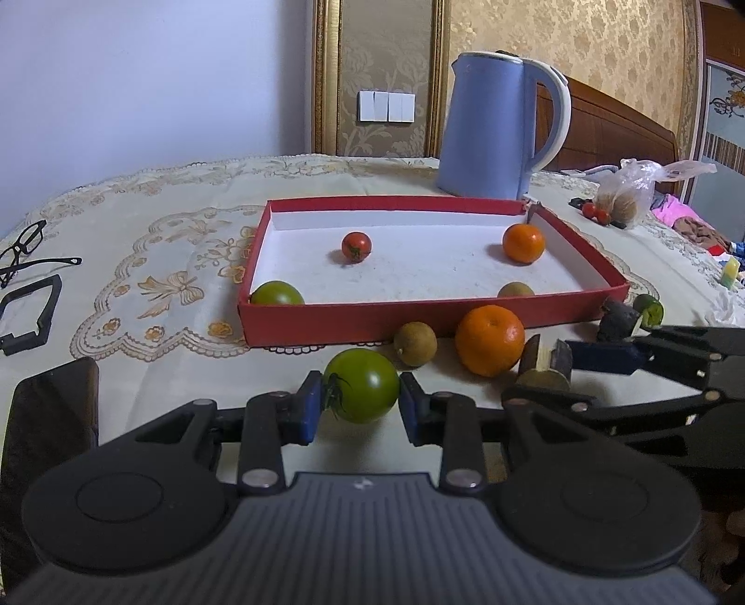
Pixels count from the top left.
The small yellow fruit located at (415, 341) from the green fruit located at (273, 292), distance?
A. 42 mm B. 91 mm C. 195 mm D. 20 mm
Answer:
B
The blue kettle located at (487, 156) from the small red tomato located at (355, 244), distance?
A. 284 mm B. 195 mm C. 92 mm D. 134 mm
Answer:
A
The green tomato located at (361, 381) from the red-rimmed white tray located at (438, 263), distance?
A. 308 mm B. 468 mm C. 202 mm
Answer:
C
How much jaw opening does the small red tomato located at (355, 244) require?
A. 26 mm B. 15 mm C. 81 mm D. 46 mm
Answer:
A
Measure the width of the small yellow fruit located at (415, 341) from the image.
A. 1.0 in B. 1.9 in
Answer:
A
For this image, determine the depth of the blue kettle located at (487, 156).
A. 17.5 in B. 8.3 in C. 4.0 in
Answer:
A
